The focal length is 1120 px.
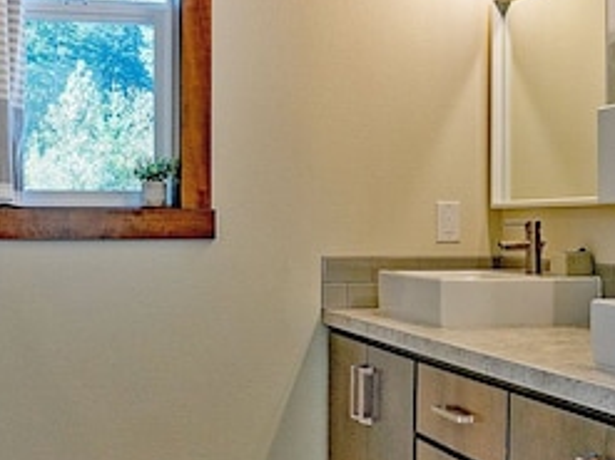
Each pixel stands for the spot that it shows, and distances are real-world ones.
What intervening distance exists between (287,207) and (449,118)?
22.2 inches

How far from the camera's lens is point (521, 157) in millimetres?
3171

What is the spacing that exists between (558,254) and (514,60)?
0.59 meters

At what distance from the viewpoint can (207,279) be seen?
3124 mm

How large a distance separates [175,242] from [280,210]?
1.01 ft

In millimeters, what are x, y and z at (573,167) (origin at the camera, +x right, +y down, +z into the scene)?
(691, -162, 2881)

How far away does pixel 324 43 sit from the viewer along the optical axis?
3200mm

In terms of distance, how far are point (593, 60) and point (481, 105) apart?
1.98 feet

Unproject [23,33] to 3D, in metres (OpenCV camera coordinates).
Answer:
(-0.76, -0.53, 3.02)

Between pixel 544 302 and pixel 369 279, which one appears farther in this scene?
pixel 369 279

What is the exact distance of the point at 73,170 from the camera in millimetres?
3103

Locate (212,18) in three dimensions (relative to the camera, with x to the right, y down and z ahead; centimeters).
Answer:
(-26, -59, 311)

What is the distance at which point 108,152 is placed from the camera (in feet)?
10.3

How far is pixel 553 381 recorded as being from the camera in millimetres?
1900

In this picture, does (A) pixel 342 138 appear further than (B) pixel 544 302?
Yes

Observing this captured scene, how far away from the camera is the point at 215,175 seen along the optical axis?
3122 millimetres

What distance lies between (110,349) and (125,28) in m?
0.89

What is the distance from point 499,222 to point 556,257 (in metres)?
0.34

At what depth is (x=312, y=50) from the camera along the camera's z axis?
3.19 meters

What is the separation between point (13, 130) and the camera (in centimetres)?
298

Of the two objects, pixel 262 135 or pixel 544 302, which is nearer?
pixel 544 302
